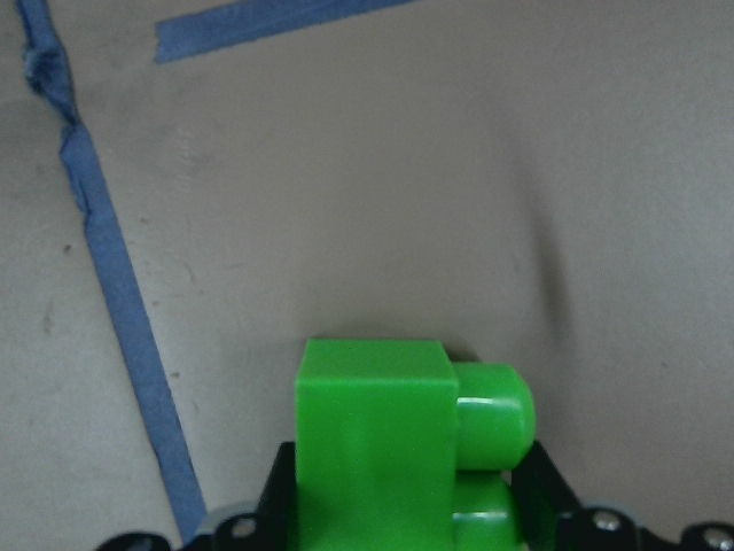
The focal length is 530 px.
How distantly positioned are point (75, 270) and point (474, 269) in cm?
11.1

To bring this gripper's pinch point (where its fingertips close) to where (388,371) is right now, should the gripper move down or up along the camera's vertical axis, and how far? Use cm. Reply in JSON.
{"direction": "up", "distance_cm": 3.5}

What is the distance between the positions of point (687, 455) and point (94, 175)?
0.616 ft

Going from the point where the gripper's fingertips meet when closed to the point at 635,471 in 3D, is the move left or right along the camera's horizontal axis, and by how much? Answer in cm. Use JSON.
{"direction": "right", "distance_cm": 6.8}

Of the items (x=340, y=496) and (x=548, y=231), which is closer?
(x=340, y=496)

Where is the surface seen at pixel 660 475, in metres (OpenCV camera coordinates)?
(0.087, 0.060, 0.159)

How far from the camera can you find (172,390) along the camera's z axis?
155 millimetres

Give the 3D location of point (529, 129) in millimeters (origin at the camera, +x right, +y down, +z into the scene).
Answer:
(42, -39, 141)

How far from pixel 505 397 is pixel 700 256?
0.071m

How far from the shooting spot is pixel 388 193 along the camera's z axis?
0.144 meters

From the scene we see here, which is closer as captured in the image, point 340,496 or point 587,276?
point 340,496

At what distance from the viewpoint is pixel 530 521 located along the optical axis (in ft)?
0.443

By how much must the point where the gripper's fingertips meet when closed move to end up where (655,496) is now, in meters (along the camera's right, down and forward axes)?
(0.075, 0.009, 0.001)

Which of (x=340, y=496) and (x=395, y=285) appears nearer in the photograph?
(x=340, y=496)

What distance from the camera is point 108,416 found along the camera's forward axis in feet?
0.513

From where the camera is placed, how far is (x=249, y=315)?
0.494 feet

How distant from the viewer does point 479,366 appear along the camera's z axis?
139 millimetres

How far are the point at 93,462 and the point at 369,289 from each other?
0.098m

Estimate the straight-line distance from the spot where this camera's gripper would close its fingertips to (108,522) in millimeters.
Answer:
94

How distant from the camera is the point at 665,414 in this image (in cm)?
15.6

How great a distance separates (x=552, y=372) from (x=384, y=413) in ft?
0.195

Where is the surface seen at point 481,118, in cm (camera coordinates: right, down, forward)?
(2.9, -4.1, 14.1)

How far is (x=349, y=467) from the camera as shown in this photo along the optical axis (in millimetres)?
123

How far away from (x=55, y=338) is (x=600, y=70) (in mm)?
166

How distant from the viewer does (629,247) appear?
0.147 metres
